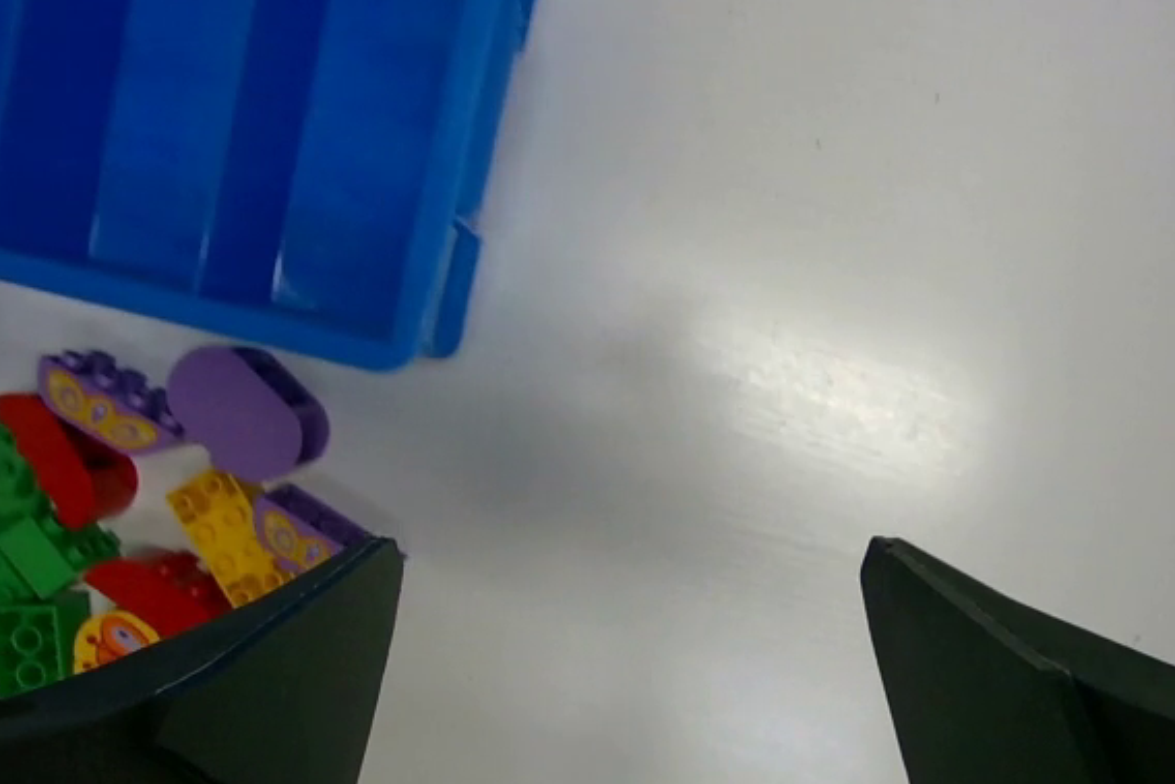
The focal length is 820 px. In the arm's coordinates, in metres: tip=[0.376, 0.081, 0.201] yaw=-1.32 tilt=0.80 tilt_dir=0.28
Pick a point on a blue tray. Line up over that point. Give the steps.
Blue tray: at (230, 125)
Going straight down, the gripper lands at: (645, 455)
Gap right in the picture ≈ -0.149 m
Gap up in the picture ≈ 0.126 m
Picture right, in the arm's axes = (cos(yaw), sin(yaw)) = (cos(-1.32), sin(-1.32)) = (0.248, -0.969)
Picture up, in the arm's axes = (-sin(yaw), cos(yaw)) = (0.969, 0.248)
Move = gap right × picture right + gap up × picture up = -0.149 × (0.248, -0.969) + 0.126 × (0.969, 0.248) = (0.085, 0.176) m
Goal = tip + move = (0.376, 0.081) + (0.085, 0.176) = (0.461, 0.257) m
Length of the move = √(0.085² + 0.176²) = 0.195 m
Lined up already (within 0.02 m)? 0.195 ≥ 0.02, so no
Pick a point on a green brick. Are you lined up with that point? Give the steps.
Green brick: at (34, 636)
Going straight down, the gripper lands at: (645, 455)
Gap right in the picture ≈ -0.271 m
Gap up in the picture ≈ -0.078 m
Picture right, in the arm's axes = (cos(yaw), sin(yaw)) = (cos(-1.32), sin(-1.32)) = (0.248, -0.969)
Picture up, in the arm's axes = (-sin(yaw), cos(yaw)) = (0.969, 0.248)
Move = gap right × picture right + gap up × picture up = -0.271 × (0.248, -0.969) + (-0.078) × (0.969, 0.248) = (-0.143, 0.243) m
Goal = tip + move = (0.376, 0.081) + (-0.143, 0.243) = (0.233, 0.324) m
Length of the move = √((-0.143)² + 0.243²) = 0.282 m
Lined up (within 0.02 m)? 0.282 ≥ 0.02, so no
